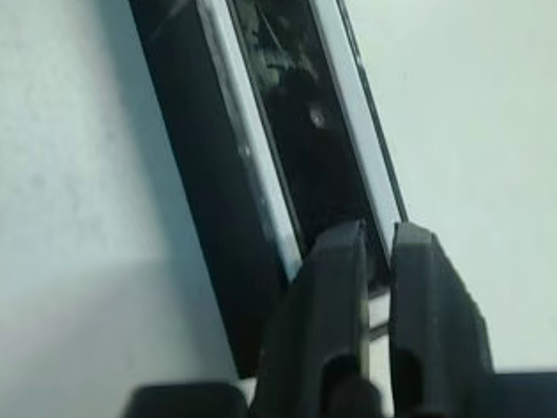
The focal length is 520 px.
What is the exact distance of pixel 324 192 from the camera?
11.3 centimetres

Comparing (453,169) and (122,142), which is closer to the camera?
(122,142)

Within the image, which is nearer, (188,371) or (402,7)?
(188,371)

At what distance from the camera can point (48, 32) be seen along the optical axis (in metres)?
0.11

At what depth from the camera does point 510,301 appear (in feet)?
0.69

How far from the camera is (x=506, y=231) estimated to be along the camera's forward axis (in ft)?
0.75

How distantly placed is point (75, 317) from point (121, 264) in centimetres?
1.2

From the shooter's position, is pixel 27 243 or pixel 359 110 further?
pixel 359 110

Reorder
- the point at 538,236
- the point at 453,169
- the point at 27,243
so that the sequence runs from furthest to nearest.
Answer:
the point at 538,236
the point at 453,169
the point at 27,243

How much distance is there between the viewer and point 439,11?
245 mm

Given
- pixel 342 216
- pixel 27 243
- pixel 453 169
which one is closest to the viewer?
pixel 27 243

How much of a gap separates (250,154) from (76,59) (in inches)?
1.44

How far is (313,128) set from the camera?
117mm

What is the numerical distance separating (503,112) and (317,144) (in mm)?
189

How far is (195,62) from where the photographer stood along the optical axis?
0.11 meters

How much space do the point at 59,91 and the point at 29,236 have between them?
0.03 metres

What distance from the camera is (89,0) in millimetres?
115

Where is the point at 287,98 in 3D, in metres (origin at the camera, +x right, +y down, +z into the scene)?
(0.002, -0.023, 0.114)

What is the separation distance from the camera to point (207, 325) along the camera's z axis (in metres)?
0.11

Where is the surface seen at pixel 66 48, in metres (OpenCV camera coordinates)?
(-0.038, -0.029, 0.108)

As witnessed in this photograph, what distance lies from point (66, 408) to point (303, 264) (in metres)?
0.04

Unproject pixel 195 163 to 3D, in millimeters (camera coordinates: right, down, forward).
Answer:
(-16, -9, 110)

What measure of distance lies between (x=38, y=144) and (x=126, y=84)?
0.02 m
